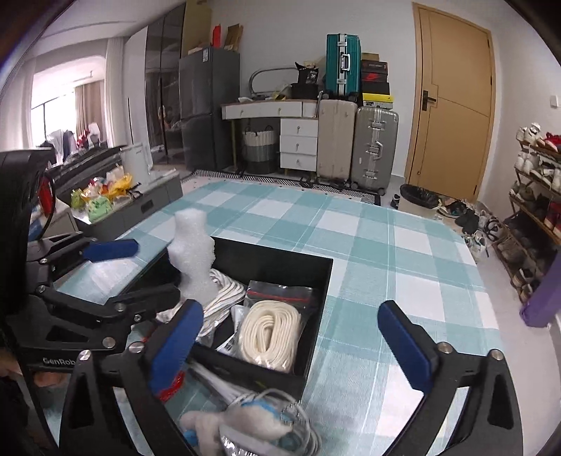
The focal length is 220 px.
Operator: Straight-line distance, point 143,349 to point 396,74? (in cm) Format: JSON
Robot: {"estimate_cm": 236}
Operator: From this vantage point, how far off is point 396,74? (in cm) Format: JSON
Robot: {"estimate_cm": 138}
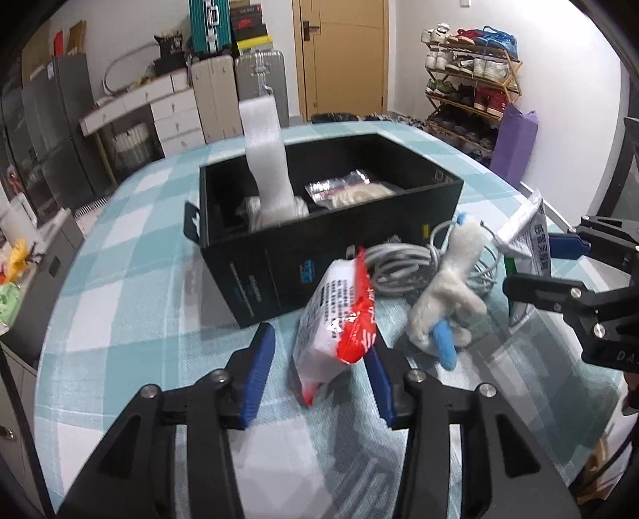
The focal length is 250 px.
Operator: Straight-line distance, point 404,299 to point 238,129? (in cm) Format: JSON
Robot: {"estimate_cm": 182}
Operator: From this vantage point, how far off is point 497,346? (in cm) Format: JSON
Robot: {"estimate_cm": 14}
